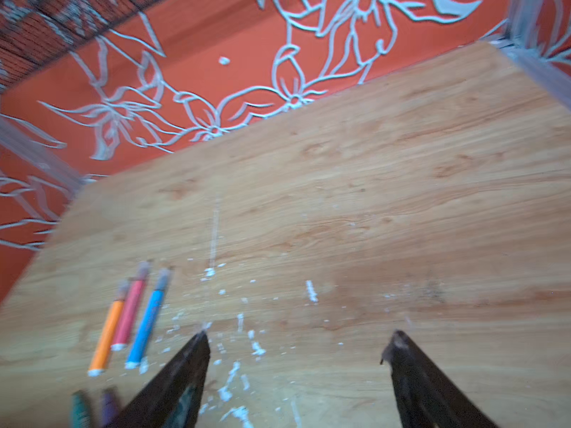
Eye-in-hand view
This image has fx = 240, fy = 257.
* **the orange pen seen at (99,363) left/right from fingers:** left 288mm
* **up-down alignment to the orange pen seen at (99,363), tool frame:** down 259mm
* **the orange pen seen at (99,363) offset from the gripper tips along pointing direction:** 157mm
